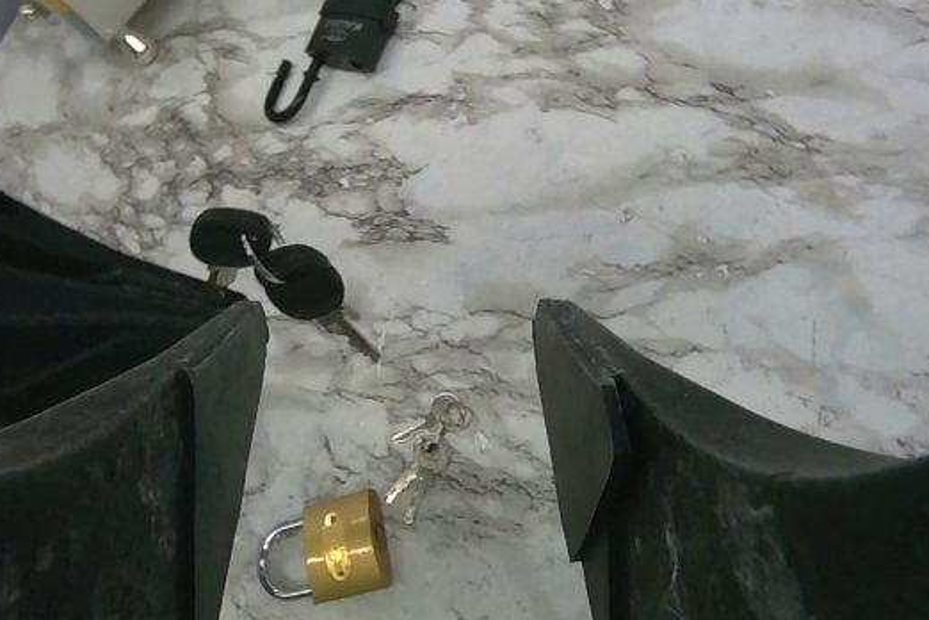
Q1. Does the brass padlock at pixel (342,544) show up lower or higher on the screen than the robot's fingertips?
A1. lower

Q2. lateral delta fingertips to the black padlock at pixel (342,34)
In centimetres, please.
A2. left 5.0 centimetres

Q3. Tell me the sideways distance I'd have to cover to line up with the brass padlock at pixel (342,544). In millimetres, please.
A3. left 38 millimetres

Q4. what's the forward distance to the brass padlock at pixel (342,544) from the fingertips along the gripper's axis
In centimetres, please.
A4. 2.0 centimetres

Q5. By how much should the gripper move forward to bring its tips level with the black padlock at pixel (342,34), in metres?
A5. 0.332 metres

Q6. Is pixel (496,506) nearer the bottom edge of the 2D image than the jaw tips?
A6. yes

